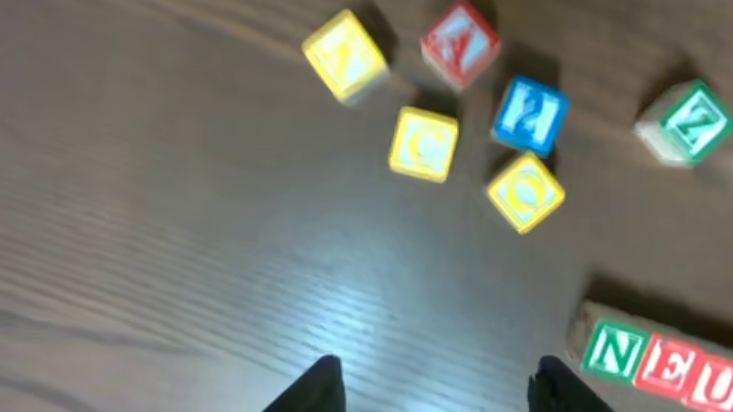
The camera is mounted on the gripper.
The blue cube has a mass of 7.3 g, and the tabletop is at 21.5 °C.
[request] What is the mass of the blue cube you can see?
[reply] The blue cube has a mass of 7.3 g.
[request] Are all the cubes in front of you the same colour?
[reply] No, they differ.
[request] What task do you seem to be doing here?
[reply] I seem to be lining up letter blocks in a row, perhaps to spell a word.
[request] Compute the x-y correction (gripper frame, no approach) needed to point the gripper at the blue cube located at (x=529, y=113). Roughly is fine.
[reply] Right 0.05 m; up 0.01 m.
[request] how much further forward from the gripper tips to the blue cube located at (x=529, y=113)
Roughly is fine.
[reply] 0.17 m.
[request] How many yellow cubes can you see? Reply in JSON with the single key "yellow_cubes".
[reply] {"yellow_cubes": 3}
